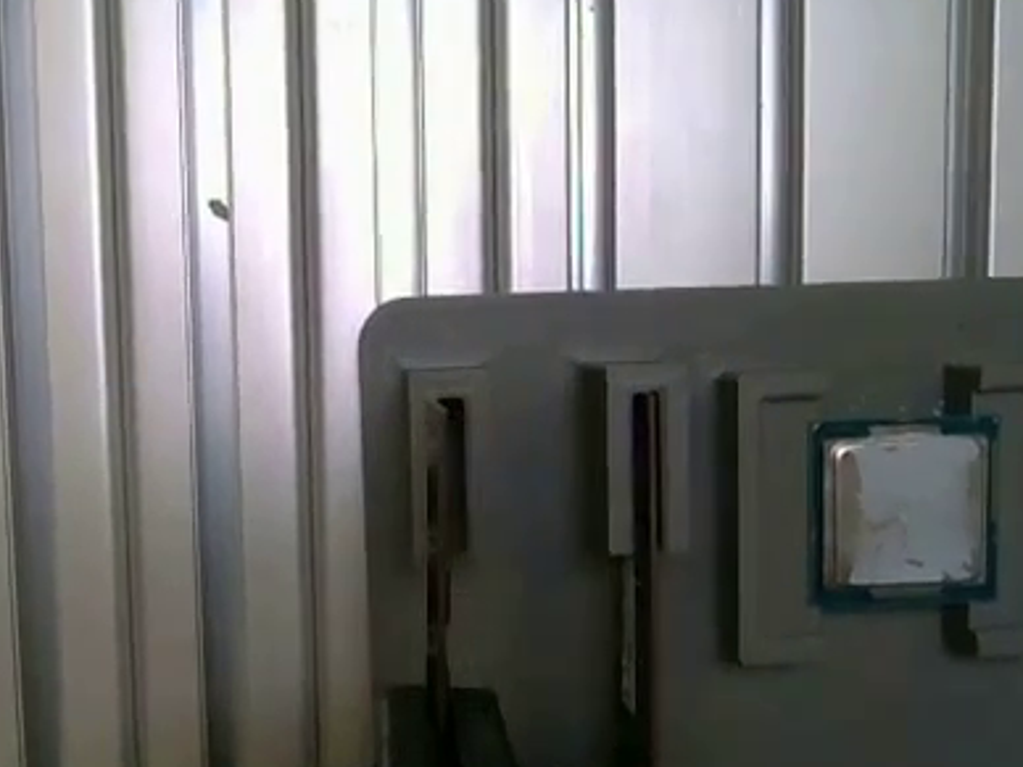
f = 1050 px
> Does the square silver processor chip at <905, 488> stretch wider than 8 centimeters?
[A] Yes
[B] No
B
